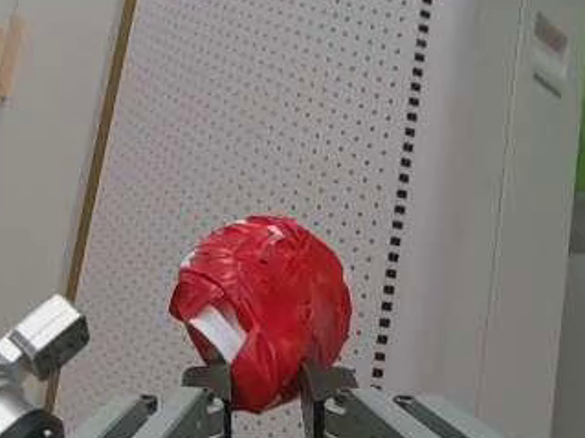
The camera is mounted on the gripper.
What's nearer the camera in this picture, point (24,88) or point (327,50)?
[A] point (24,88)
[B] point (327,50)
B
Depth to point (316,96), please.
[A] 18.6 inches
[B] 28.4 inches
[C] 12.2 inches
B
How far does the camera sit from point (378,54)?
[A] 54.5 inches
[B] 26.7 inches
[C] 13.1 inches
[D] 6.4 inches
B
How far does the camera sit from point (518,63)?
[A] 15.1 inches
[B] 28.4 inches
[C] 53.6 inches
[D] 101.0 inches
B
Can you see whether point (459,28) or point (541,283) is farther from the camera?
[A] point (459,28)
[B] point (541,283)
B
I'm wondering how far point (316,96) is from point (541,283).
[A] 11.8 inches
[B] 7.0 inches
A
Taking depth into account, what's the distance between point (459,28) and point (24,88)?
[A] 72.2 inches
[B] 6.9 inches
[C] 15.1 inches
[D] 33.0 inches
D
